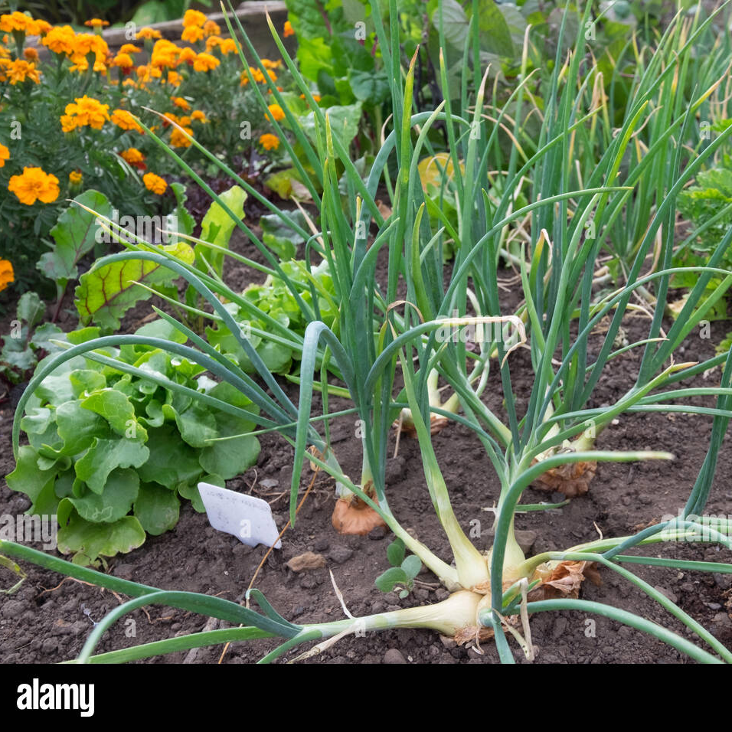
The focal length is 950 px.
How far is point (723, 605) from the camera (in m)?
0.722
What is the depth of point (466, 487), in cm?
82.1
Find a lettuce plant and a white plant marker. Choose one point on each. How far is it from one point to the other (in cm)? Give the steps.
Lettuce plant: at (126, 442), depth ≈ 77.0 cm
White plant marker: at (240, 516), depth ≈ 75.4 cm
Difference across the image ≈ 11.2 cm
Depth difference = 77.0 - 75.4 = 1.6 cm
Straight-line distance = √(difference across the image² + depth difference²) = √(11.2² + 1.6²) = 11.3 cm
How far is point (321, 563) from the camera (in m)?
0.749
